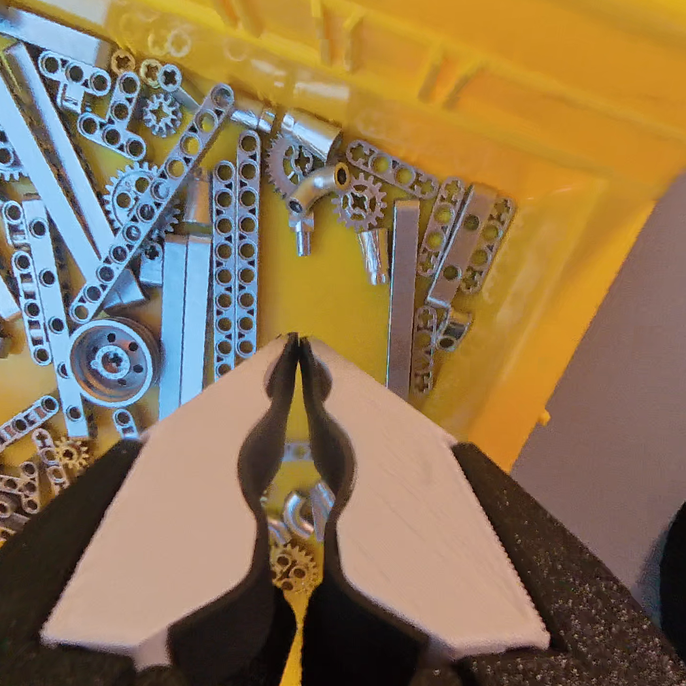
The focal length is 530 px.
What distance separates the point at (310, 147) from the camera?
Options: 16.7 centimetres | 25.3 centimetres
16.7 centimetres
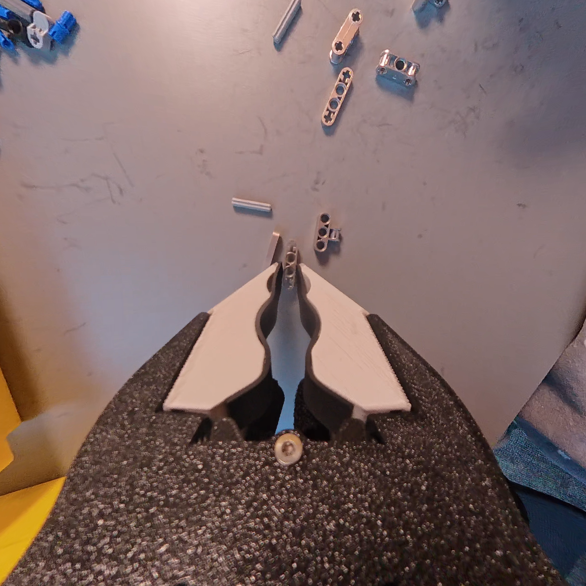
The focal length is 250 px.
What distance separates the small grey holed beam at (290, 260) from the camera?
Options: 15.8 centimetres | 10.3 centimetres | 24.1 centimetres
15.8 centimetres
